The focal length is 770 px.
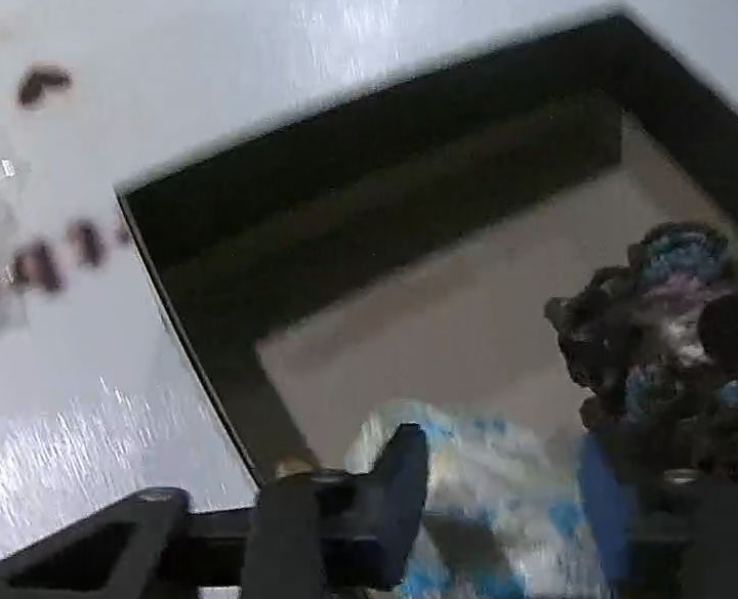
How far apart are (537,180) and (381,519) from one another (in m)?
0.221

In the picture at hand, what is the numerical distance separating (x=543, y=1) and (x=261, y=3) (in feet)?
0.479

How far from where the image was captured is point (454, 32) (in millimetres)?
354

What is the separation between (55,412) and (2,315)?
0.156ft

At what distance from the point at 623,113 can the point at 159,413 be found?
21.0 centimetres

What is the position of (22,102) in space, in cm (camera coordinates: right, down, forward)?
(-16.5, -8.8, 32.4)

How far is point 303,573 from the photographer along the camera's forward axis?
82 mm

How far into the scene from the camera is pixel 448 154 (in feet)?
0.920

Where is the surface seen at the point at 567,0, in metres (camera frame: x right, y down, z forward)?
(0.101, -0.158, 0.373)

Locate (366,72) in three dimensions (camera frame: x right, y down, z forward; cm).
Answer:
(-0.3, -10.2, 33.6)

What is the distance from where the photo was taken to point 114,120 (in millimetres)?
318

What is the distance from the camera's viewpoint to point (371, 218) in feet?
0.927

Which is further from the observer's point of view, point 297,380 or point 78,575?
point 297,380

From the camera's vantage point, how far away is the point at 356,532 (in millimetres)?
100

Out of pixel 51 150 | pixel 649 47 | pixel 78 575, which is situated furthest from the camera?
pixel 51 150

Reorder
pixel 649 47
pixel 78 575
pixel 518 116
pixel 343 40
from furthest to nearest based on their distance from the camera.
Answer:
pixel 343 40 → pixel 518 116 → pixel 649 47 → pixel 78 575

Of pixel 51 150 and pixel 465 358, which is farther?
pixel 51 150

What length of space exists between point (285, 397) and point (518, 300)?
0.090m

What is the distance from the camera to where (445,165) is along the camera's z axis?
285 millimetres

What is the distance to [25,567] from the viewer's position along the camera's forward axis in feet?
0.267

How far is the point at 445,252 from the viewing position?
281 mm

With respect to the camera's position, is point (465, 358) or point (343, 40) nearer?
point (465, 358)

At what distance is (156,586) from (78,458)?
6.79 inches
